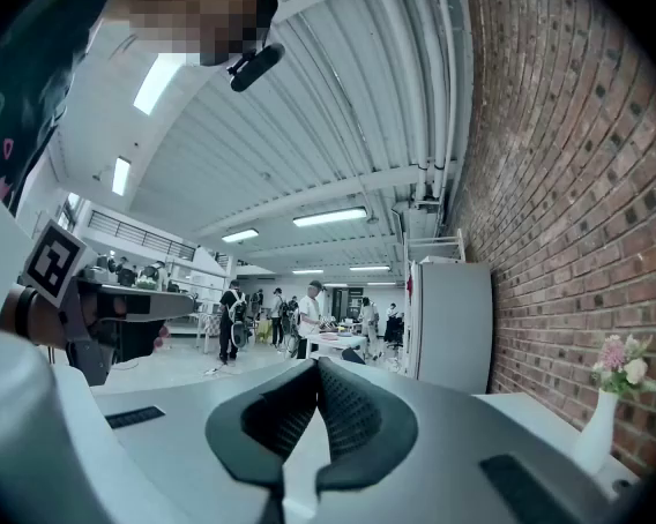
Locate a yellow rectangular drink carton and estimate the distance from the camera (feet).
I can't find the yellow rectangular drink carton in this picture.

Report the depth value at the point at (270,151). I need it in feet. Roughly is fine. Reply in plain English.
Seen from the camera, the point at (270,151) lies at a depth of 7 feet.

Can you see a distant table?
yep

